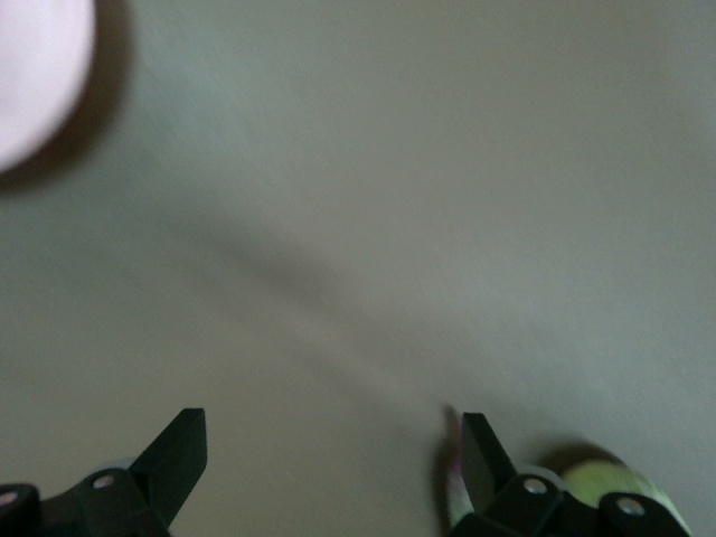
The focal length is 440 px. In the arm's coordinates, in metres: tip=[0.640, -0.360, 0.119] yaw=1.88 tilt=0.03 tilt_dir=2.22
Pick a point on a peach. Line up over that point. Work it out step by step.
Peach: pixel (610, 482)
Spot straight below the gripper: (340, 353)
Offset right in the image ≈ 0.164 m
Offset up in the image ≈ -0.078 m
Image right, in the arm's axes = (cos(yaw), sin(yaw)) = (cos(1.88), sin(1.88)) = (-0.304, 0.953)
Image up, in the arm's axes = (-sin(yaw), cos(yaw)) = (-0.953, -0.304)
Move = offset right · image right + offset up · image up = 0.164 · (-0.304, 0.953) + (-0.078) · (-0.953, -0.304) = (0.024, 0.180) m
Target = tip + move = (0.640, -0.360) + (0.024, 0.180) = (0.664, -0.180) m
Length of the move = √(0.024² + 0.180²) = 0.182 m
Already lined up (within 0.02 m)? 0.182 ≥ 0.02, so no
